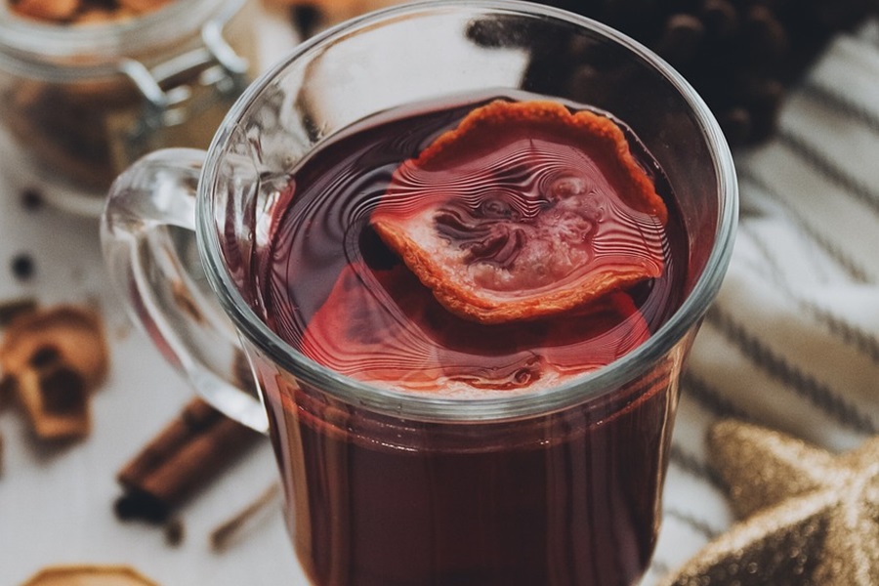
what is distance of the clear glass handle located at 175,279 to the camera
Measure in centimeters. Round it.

34

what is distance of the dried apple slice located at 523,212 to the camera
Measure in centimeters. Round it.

29

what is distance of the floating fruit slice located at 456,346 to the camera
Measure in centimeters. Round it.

28

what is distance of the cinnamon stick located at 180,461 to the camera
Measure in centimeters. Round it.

39

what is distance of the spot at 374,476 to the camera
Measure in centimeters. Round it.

28

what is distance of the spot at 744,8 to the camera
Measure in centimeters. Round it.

42

